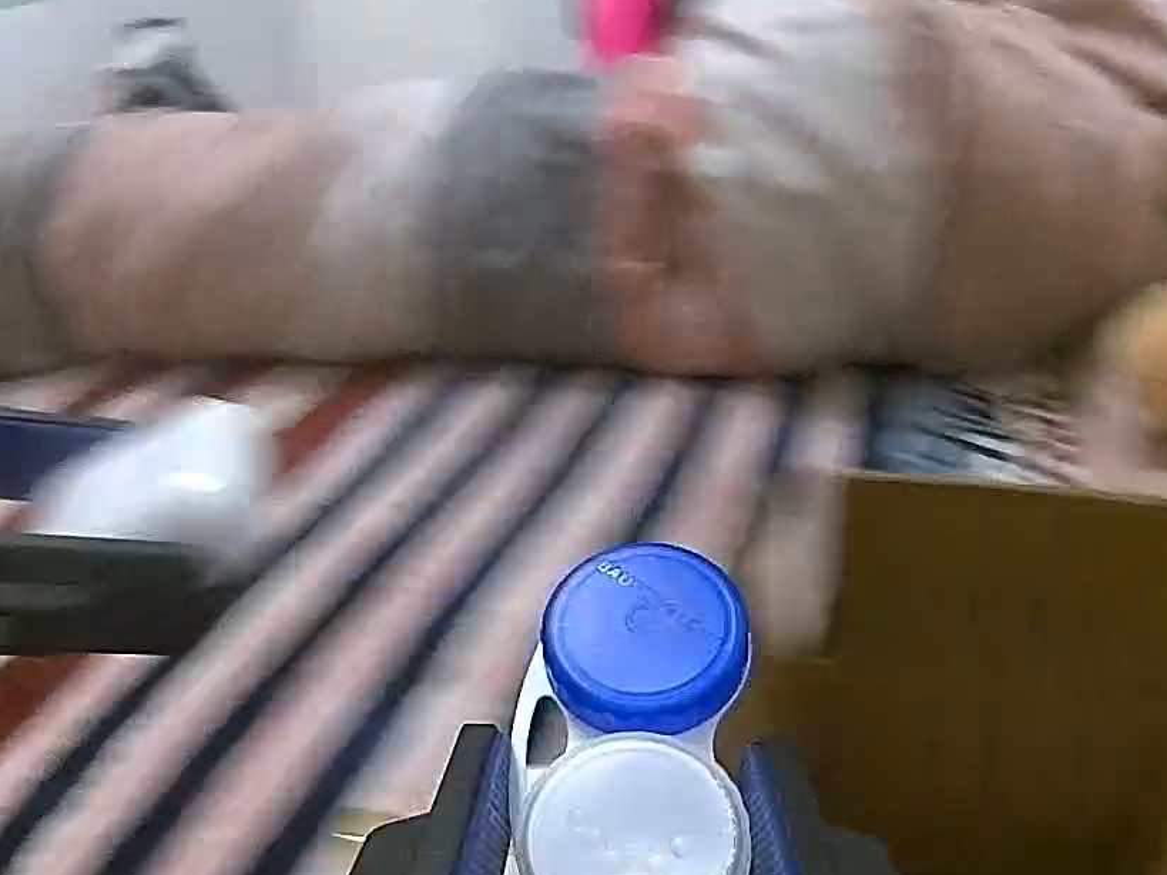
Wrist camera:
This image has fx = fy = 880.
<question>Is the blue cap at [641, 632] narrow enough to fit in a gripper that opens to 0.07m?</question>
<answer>Yes</answer>
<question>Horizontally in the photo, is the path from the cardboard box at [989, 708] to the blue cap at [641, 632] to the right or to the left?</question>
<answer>Left</answer>
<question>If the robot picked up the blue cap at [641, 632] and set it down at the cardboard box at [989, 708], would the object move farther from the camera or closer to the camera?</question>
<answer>Farther</answer>
